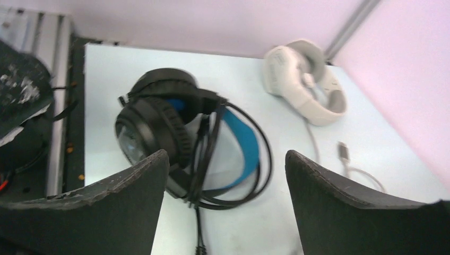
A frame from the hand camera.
Input: Would a left-to-right scan of this photo reach the small black on-ear headphones at <166, 102> before the white headphones at <295, 69>?
Output: yes
Input: If the white headphones at <295, 69> is handed over to where the small black on-ear headphones at <166, 102> sits, which way does it travel in the image, right or left?
Output: left
